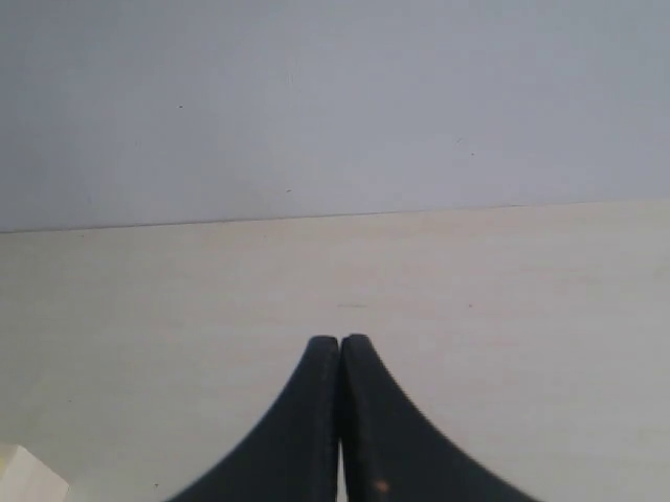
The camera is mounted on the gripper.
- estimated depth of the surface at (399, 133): 553mm
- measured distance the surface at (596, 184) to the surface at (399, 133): 235mm
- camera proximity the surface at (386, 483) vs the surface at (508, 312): The surface at (386, 483)
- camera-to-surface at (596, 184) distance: 588mm
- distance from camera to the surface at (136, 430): 466mm
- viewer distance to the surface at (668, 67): 483mm
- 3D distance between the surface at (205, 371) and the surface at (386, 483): 469mm
